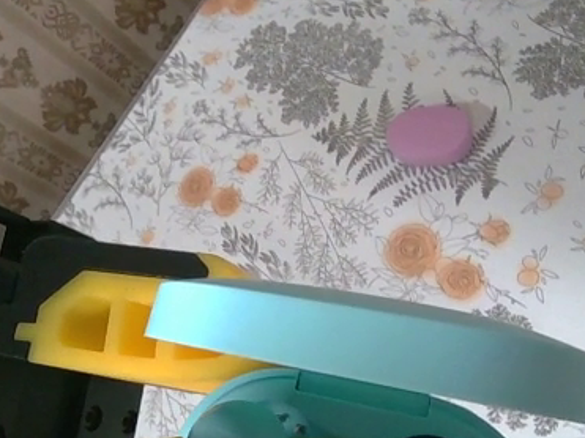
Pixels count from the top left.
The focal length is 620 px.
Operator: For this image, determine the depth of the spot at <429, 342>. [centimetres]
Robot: About 6.9 cm
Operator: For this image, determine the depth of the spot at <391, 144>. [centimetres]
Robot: About 46.7 cm
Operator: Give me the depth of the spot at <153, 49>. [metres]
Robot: About 0.731 m
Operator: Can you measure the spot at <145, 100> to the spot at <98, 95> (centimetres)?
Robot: About 8.9 cm
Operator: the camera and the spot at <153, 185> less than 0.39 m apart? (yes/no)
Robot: No
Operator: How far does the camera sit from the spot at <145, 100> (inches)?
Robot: About 25.6 in
